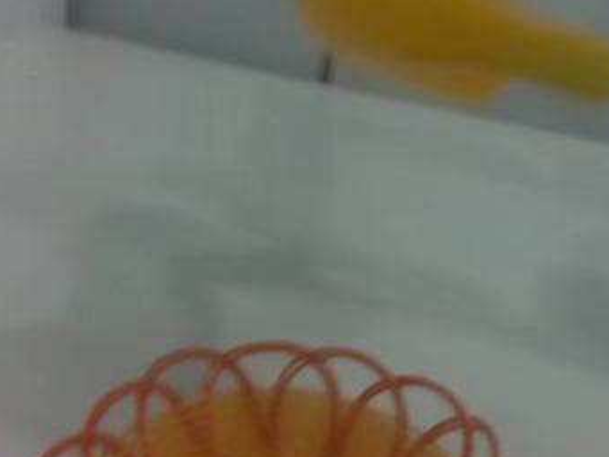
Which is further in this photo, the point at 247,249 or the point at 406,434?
the point at 247,249

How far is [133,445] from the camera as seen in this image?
332mm

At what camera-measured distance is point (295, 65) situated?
1003 mm

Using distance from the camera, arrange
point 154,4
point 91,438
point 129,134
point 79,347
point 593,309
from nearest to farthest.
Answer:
point 91,438
point 79,347
point 593,309
point 129,134
point 154,4

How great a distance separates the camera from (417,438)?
1.200ft

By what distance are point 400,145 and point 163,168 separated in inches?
8.32

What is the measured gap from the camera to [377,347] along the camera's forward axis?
1.669 feet

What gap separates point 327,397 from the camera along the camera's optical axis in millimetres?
381

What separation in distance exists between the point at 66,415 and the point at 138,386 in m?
0.086

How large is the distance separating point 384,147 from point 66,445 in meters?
0.544

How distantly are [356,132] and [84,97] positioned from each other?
0.679 feet

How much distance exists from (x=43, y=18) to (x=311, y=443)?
70.7cm

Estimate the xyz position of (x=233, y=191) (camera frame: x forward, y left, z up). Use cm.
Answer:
(67.6, 4.4, 2.3)

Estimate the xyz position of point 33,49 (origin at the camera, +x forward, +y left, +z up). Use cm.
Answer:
(92.6, 23.0, 15.2)

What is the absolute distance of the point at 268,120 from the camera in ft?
2.742

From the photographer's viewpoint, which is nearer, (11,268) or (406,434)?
(406,434)

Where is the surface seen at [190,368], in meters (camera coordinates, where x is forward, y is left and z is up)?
(0.453, 0.048, -0.059)

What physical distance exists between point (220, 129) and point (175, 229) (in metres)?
0.200

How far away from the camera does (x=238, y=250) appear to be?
0.589 metres

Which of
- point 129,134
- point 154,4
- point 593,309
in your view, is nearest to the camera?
point 593,309

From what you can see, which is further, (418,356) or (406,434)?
(418,356)

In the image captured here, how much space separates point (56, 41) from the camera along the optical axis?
96.5cm

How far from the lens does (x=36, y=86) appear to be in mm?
823
